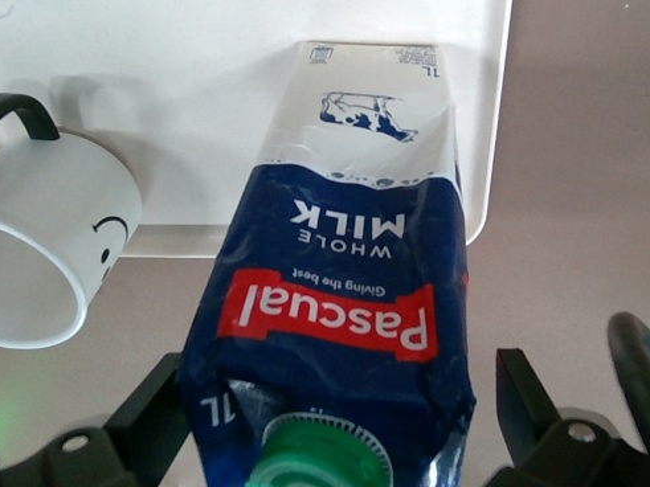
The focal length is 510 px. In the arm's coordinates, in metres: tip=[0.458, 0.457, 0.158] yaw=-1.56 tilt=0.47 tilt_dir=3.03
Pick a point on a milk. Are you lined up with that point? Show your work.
Milk: at (348, 248)
Going straight down, the gripper lands at: (373, 124)
Offset right in the picture ≈ 0.001 m
Offset up in the picture ≈ 0.037 m (as if seen from straight overhead; perspective puts the point's pixel below the landing spot)
Picture right, in the arm's axes = (cos(yaw), sin(yaw)) = (cos(-1.56), sin(-1.56)) = (0.011, -1.000)
Picture up, in the arm's axes = (-sin(yaw), cos(yaw)) = (1.000, 0.011)
Move = offset right × picture right + offset up × picture up = 0.001 × (0.011, -1.000) + 0.037 × (1.000, 0.011) = (0.037, -0.001) m
New position = tip + move = (0.458, 0.457) + (0.037, -0.001) = (0.495, 0.456) m
Length of the move = √(0.037² + (-0.001)²) = 0.037 m
Lined up (within 0.02 m)? 0.037 ≥ 0.02, so no
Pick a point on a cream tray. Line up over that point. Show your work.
Cream tray: at (217, 50)
Going straight down, the gripper lands at: (373, 124)
Offset right in the picture ≈ -0.084 m
Offset up in the picture ≈ 0.045 m
Picture right, in the arm's axes = (cos(yaw), sin(yaw)) = (cos(-1.56), sin(-1.56)) = (0.011, -1.000)
Picture up, in the arm's axes = (-sin(yaw), cos(yaw)) = (1.000, 0.011)
Move = offset right × picture right + offset up × picture up = -0.084 × (0.011, -1.000) + 0.045 × (1.000, 0.011) = (0.044, 0.084) m
New position = tip + move = (0.458, 0.457) + (0.044, 0.084) = (0.502, 0.541) m
Length of the move = √(0.044² + 0.084²) = 0.095 m
Already lined up (within 0.02 m)? 0.095 ≥ 0.02, so no
